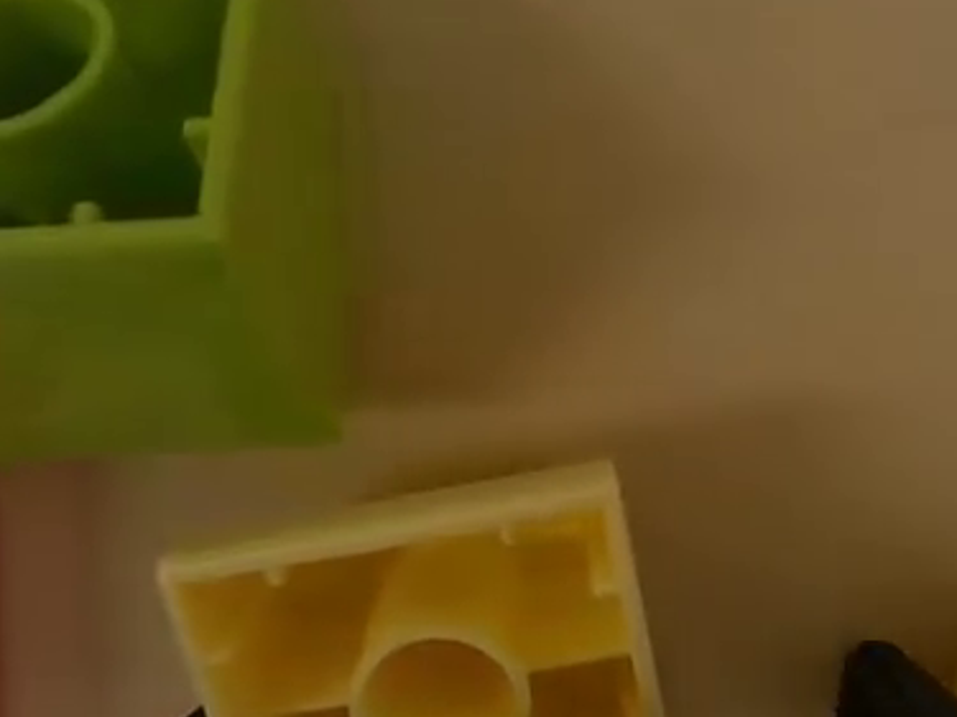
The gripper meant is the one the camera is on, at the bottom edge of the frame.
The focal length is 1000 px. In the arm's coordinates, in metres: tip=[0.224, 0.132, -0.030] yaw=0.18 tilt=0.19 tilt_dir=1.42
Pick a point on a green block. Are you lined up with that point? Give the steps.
Green block: pixel (37, 179)
Spot straight below the gripper: (578, 705)
Offset right in the image ≈ -0.035 m
Offset up in the image ≈ 0.051 m
Image right, in the arm's axes = (cos(yaw), sin(yaw)) = (cos(0.18), sin(0.18)) = (0.984, 0.179)
Image up, in the arm's axes = (-sin(yaw), cos(yaw)) = (-0.179, 0.984)
Move = offset right · image right + offset up · image up = -0.035 · (0.984, 0.179) + 0.051 · (-0.179, 0.984) = (-0.044, 0.044) m
New position = tip + move = (0.224, 0.132) + (-0.044, 0.044) = (0.180, 0.176) m
Length of the move = √((-0.044)² + 0.044²) = 0.062 m
Lined up (within 0.02 m)? 0.062 ≥ 0.02, so no
